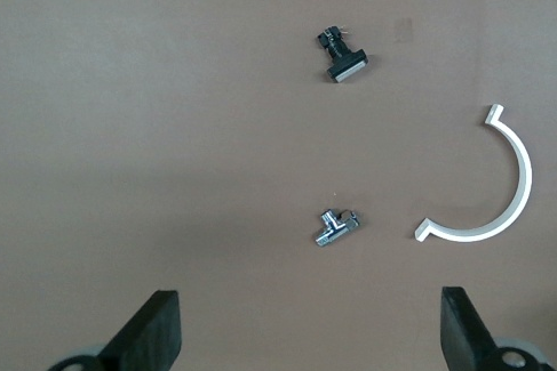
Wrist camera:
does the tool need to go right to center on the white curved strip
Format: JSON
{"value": true}
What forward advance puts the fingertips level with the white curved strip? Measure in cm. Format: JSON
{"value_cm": 37.5}
